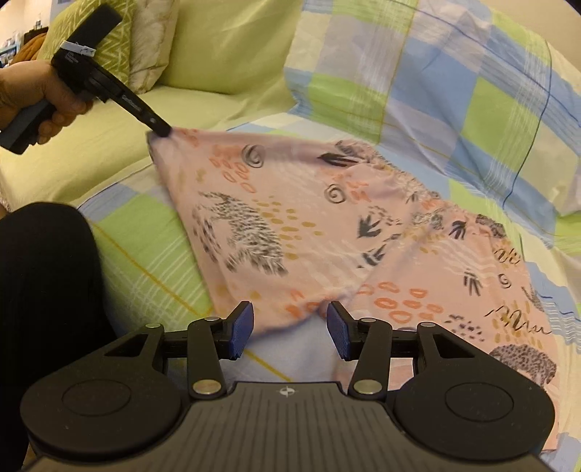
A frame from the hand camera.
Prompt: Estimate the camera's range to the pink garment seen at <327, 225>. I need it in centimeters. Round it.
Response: 27 cm

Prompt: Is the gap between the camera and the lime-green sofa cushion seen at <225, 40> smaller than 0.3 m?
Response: no

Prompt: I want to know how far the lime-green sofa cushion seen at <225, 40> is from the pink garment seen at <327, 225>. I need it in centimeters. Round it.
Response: 63 cm

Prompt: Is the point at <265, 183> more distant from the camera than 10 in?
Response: yes

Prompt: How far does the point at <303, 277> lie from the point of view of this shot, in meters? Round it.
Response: 0.22 m

